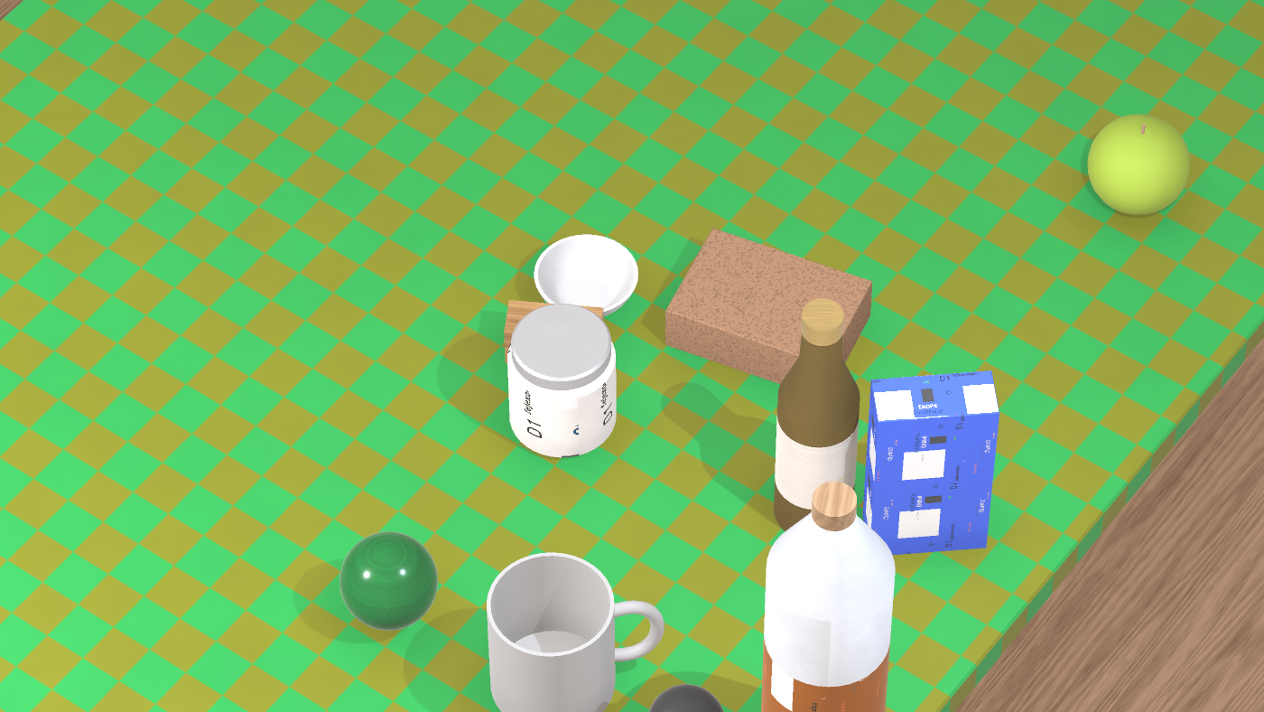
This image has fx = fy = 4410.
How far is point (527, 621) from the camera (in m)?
3.239
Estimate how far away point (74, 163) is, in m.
3.552
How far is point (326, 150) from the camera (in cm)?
356.0
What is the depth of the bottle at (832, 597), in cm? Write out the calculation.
Real span ≈ 8.6 cm
Opposite edges: (766, 595), (892, 600)
Apparent span = sqrt((892 - 766)^2 + (600 - 595)^2) = 126 px
Depth = focal length * real span / apparent span = 4410 * 8.6 / 126 = 301.0 cm
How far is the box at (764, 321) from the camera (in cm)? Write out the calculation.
Real span ≈ 10.1 cm
Opposite edges: (748, 372), (787, 253)
Apparent span = sqrt((787 - 748)^2 + (372 - 253)^2) = 125 px
Depth = focal length * real span / apparent span = 4410 * 10.1 / 125 = 356.3 cm
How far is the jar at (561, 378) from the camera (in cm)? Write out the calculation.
Real span ≈ 11.7 cm
Opposite edges: (560, 303), (563, 456)
Apparent span = sqrt((563 - 560)^2 + (456 - 303)^2) = 153 px
Depth = focal length * real span / apparent span = 4410 * 11.7 / 153 = 337.2 cm
